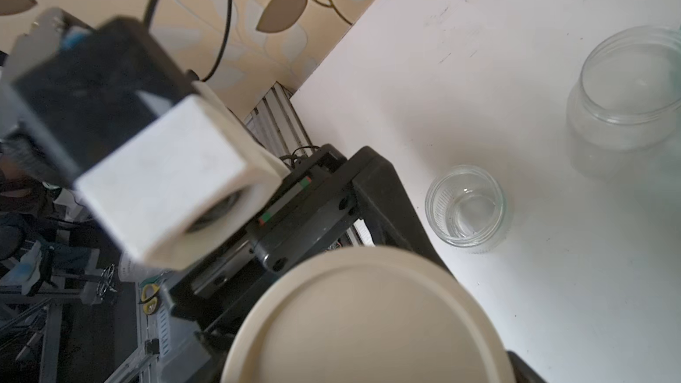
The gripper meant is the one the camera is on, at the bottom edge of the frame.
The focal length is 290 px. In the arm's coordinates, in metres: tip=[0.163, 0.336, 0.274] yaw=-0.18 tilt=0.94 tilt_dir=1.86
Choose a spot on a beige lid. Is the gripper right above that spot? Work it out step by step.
Beige lid: pixel (366, 378)
Going straight down, the gripper lands at: (495, 332)
Error right in the image ≈ 0.010 m (measured in the arm's xy plane; from this camera angle, the point appears left of the landing spot)
Error up in the image ≈ 0.001 m
Image right, in the arm's axes = (cos(yaw), sin(yaw)) = (cos(-0.18), sin(-0.18)) = (0.984, -0.179)
Image up, in the arm's axes = (-sin(yaw), cos(yaw)) = (0.179, 0.984)
Move = error right × image right + error up × image up = 0.010 × (0.984, -0.179) + 0.001 × (0.179, 0.984) = (0.010, -0.001) m
Target = tip + move = (0.163, 0.336) + (0.010, -0.001) = (0.173, 0.335) m
Distance to move = √(0.010² + (-0.001)²) = 0.010 m
Lined up (within 0.02 m)? 0.010 < 0.02, so yes
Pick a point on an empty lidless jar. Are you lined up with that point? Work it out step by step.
Empty lidless jar: pixel (639, 91)
Going straight down, the gripper lands at: (495, 332)
Error right in the image ≈ 0.128 m
Error up in the image ≈ 0.147 m
Image right, in the arm's axes = (cos(yaw), sin(yaw)) = (cos(-0.18), sin(-0.18)) = (0.984, -0.179)
Image up, in the arm's axes = (-sin(yaw), cos(yaw)) = (0.179, 0.984)
Move = error right × image right + error up × image up = 0.128 × (0.984, -0.179) + 0.147 × (0.179, 0.984) = (0.152, 0.122) m
Target = tip + move = (0.163, 0.336) + (0.152, 0.122) = (0.315, 0.458) m
Distance to move = √(0.152² + 0.122²) = 0.195 m
Lined up (within 0.02 m)? 0.195 ≥ 0.02, so no
